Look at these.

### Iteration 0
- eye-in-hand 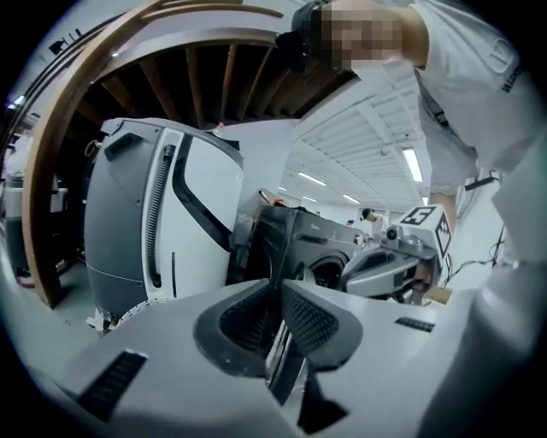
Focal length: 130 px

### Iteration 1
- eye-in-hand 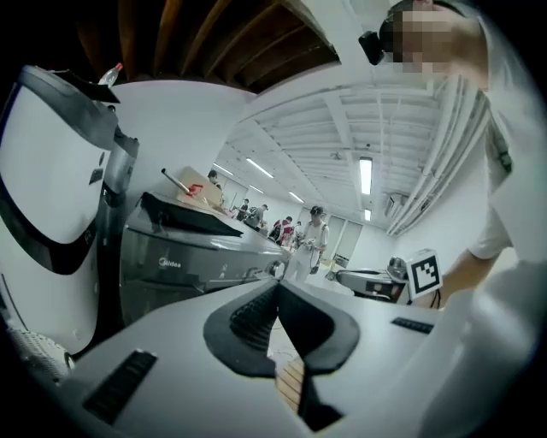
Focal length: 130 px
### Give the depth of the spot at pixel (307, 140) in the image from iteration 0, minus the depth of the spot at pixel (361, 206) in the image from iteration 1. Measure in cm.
-101.3

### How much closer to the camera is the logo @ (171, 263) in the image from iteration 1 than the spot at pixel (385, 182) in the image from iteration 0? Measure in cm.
293.0

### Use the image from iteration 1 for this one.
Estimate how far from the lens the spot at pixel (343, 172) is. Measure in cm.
273.8

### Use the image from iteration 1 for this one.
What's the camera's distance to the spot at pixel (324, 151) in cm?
238.5

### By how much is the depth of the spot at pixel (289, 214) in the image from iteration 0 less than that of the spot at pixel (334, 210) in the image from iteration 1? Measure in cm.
418.8

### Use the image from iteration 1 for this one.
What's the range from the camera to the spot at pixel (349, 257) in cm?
430.7

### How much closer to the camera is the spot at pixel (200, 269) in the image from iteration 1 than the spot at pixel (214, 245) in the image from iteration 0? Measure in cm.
20.4

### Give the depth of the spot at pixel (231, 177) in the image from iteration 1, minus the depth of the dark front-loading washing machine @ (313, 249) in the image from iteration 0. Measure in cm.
403.0

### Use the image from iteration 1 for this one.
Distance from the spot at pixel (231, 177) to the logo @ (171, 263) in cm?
489.0

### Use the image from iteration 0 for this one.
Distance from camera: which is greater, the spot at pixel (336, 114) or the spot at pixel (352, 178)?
spot at pixel (352, 178)

